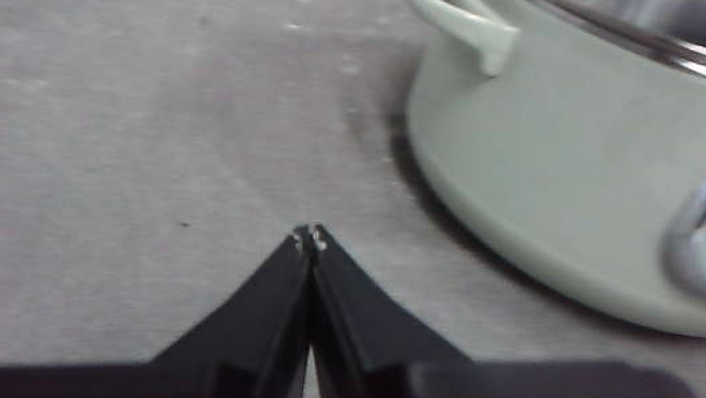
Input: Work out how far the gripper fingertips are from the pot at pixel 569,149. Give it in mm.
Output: 172
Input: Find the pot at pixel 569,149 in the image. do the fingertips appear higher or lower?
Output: lower
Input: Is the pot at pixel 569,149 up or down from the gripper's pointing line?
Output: down
